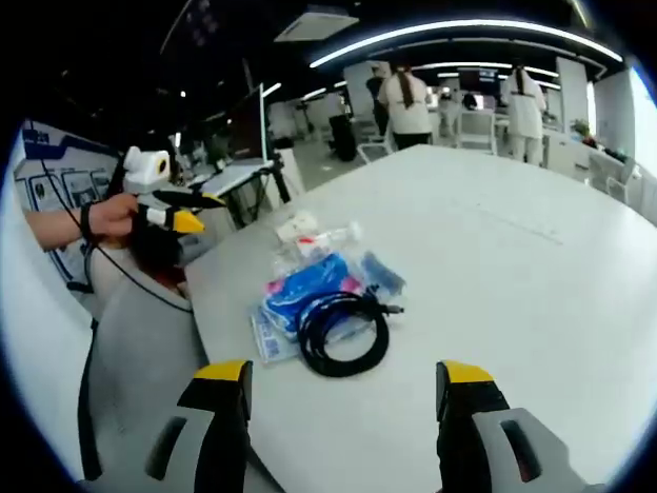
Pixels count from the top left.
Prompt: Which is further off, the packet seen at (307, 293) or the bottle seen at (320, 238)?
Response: bottle

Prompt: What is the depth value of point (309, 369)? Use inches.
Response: 9.2

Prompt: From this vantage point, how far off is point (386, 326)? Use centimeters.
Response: 23.9

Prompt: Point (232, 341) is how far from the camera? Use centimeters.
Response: 29.2

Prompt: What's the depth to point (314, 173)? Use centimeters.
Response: 356.4

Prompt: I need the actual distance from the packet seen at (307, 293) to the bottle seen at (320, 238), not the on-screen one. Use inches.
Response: 4.2

